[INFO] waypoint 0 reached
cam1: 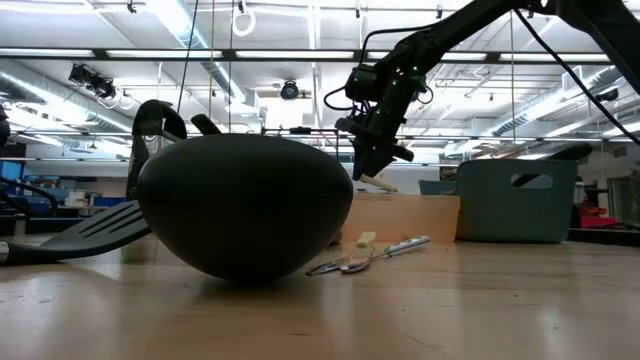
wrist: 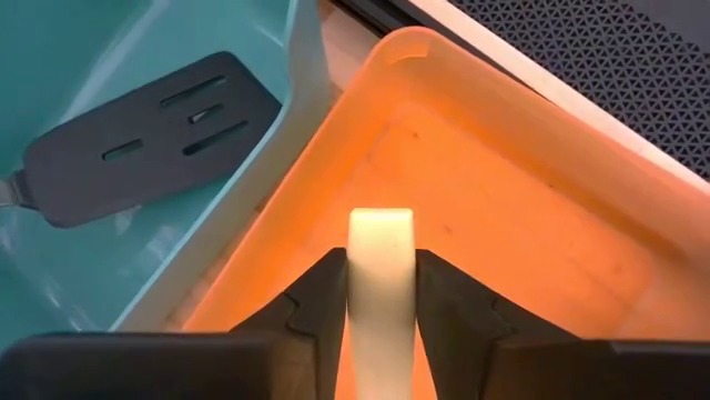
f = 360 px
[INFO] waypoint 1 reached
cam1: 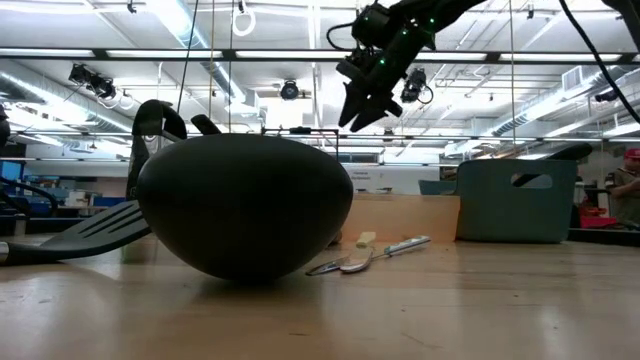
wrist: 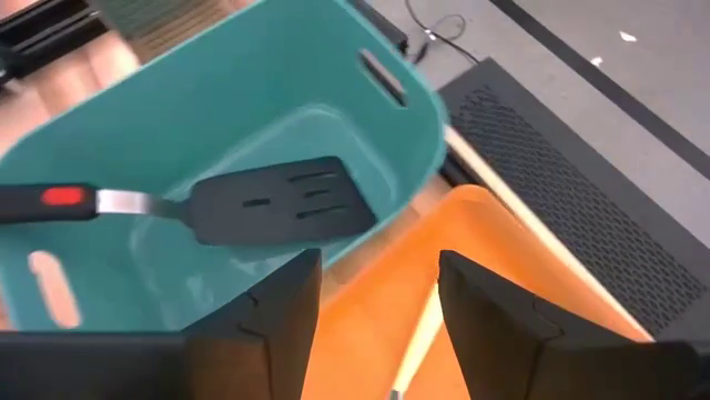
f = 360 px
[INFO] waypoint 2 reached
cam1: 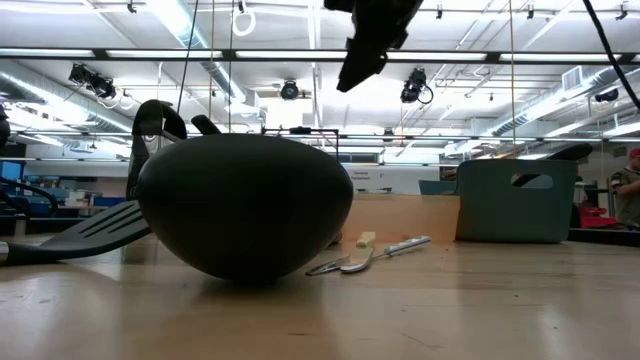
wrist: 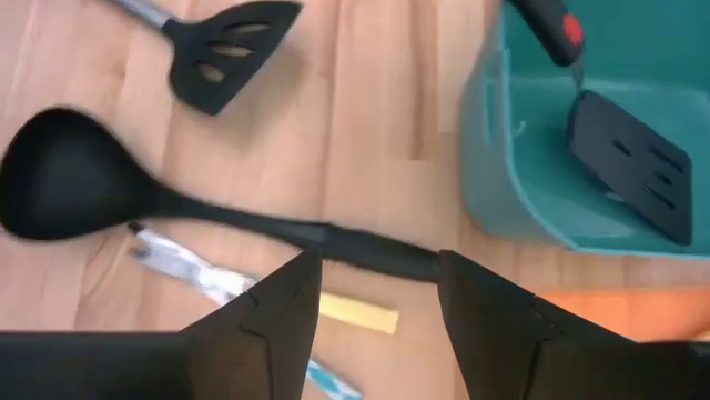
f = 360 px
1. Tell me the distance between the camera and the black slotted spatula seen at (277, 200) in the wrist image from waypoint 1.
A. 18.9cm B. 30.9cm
B
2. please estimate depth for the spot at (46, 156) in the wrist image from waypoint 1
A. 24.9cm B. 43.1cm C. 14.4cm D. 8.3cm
A
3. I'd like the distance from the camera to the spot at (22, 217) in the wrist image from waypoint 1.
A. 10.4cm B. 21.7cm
B
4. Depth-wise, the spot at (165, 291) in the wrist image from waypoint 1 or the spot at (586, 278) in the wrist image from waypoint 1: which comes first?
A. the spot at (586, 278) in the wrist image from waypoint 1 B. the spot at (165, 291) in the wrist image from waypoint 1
A
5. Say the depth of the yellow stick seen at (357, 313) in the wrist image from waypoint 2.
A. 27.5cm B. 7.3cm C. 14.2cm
A
